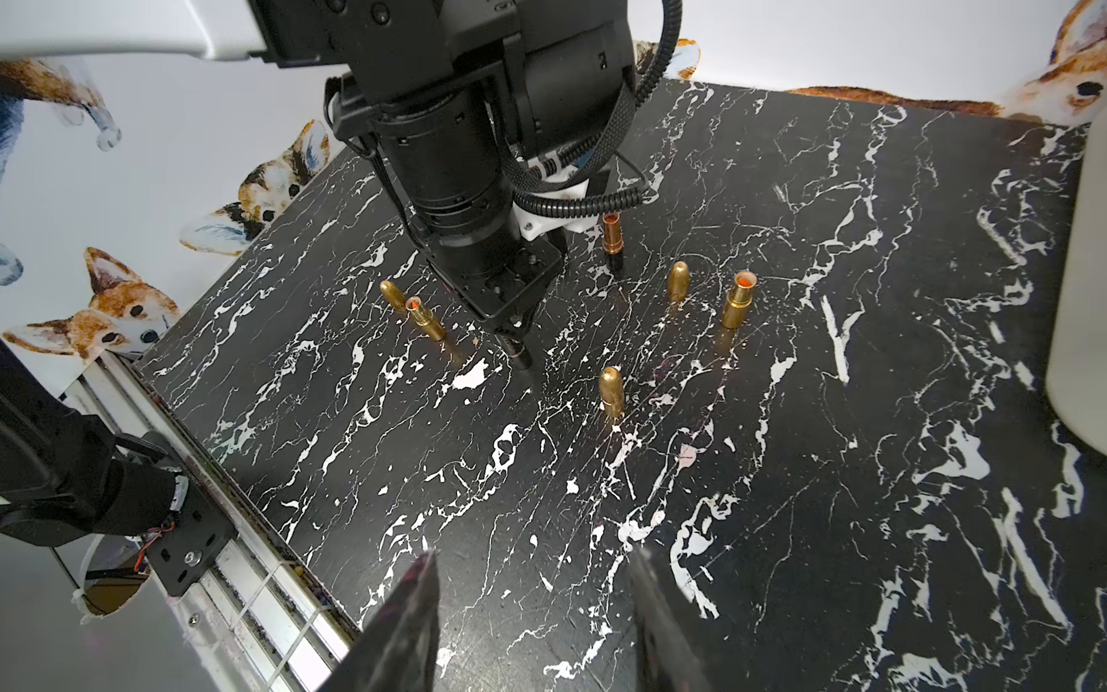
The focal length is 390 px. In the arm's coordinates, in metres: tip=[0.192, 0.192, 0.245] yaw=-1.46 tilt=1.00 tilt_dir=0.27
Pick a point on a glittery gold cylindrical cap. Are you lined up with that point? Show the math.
Glittery gold cylindrical cap: at (424, 318)
Spot straight below the gripper: (612, 584)
Error right in the image ≈ -0.170 m
Error up in the image ≈ 0.223 m
Image right, in the arm's axes = (cos(yaw), sin(yaw)) = (cos(-1.46), sin(-1.46)) = (0.111, -0.994)
Image up, in the arm's axes = (-sin(yaw), cos(yaw)) = (0.994, 0.111)
Move = error right * image right + error up * image up = -0.170 * (0.111, -0.994) + 0.223 * (0.994, 0.111) = (0.203, 0.194) m
Goal = tip + move = (0.192, 0.192) + (0.203, 0.194) = (0.395, 0.386) m
Length of the move = sqrt(0.203^2 + 0.194^2) = 0.281 m
Lined up (within 0.02 m)? 0.281 >= 0.02, so no
